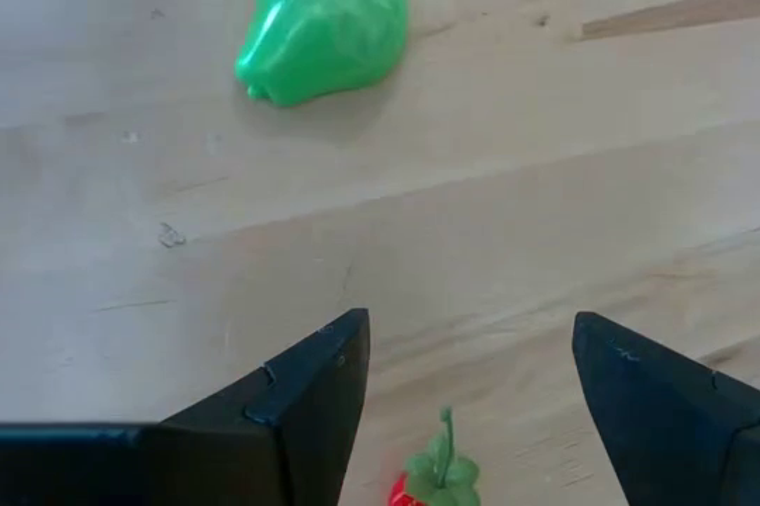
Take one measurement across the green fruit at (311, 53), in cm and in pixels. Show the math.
Actual size ~ 5.3 cm
Edge pixels: (238, 53), (403, 53)
Size in the image = 403 - 238 = 165 px
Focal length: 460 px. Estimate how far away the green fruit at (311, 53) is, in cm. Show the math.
Depth = focal length * actual size / size in the image = 460 * 5.3 / 165 = 14.8 cm
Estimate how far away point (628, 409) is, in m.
0.081
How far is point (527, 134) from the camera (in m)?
0.172
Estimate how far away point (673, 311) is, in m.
0.182
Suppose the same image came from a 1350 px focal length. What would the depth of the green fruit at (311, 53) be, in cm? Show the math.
Depth = focal length * actual size / size in the image = 1350 * 5.3 / 165 = 43.4 cm
